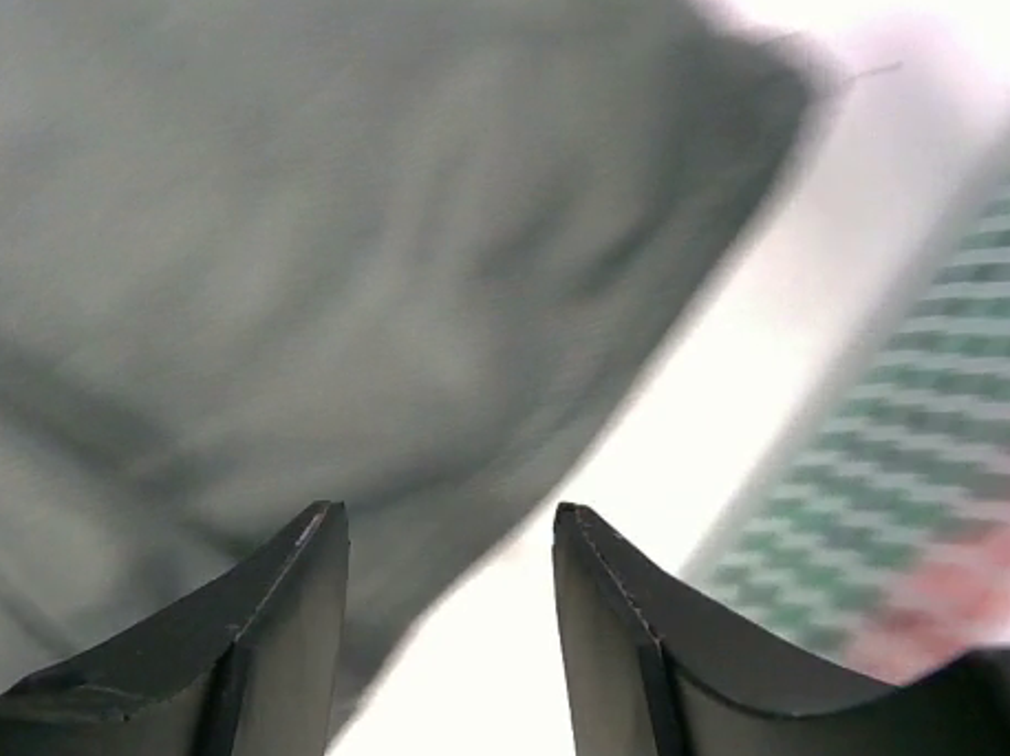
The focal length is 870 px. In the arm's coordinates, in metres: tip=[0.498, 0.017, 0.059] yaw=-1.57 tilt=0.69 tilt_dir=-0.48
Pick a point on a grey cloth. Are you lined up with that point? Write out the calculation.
Grey cloth: at (197, 206)
Going straight down, the gripper lands at: (365, 436)
Error right in the picture ≈ -0.033 m
Error up in the picture ≈ 0.052 m
Picture right, in the arm's axes = (cos(yaw), sin(yaw)) = (cos(-1.57), sin(-1.57)) = (0.001, -1.000)
Picture up, in the arm's axes = (-sin(yaw), cos(yaw)) = (1.000, 0.001)
Move = error right × picture right + error up × picture up = -0.033 × (0.001, -1.000) + 0.052 × (1.000, 0.001) = (0.052, 0.033) m
New position = tip + move = (0.498, 0.017) + (0.052, 0.033) = (0.550, 0.050) m
Length of the move = √(0.052² + 0.033²) = 0.062 m
Lined up (within 0.02 m)? 0.062 ≥ 0.02, so no
